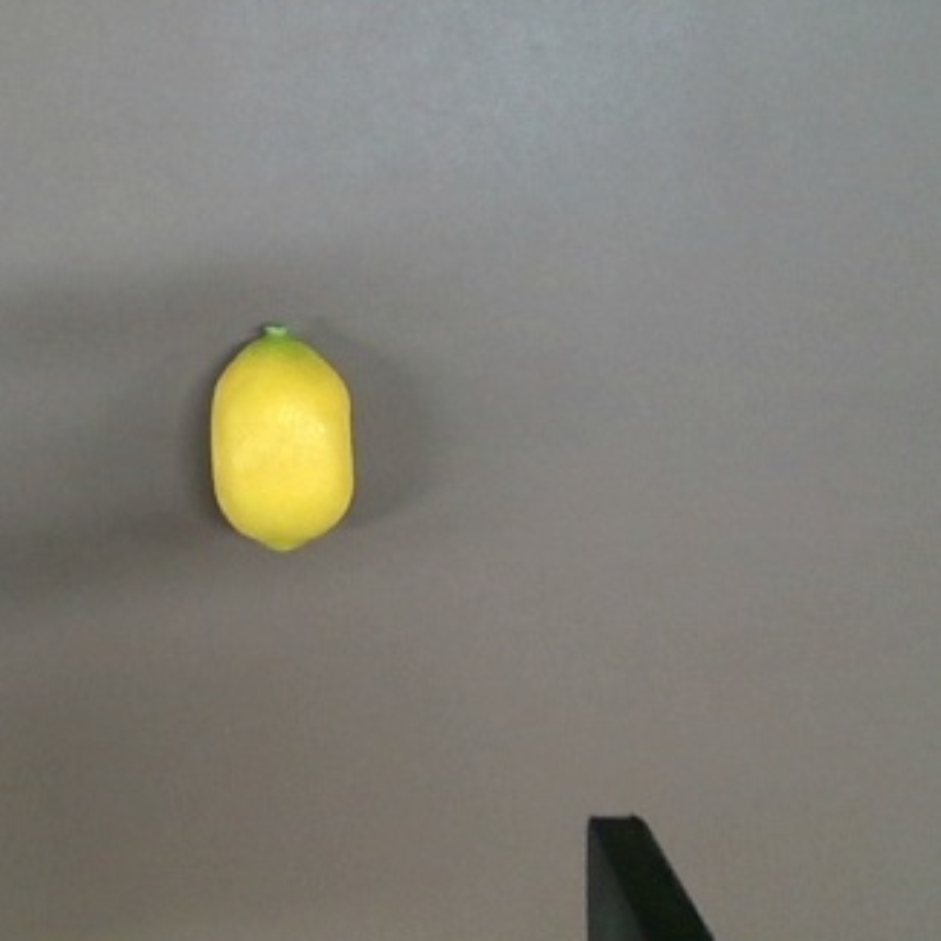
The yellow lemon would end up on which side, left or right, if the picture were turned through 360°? left
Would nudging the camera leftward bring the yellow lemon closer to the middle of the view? yes
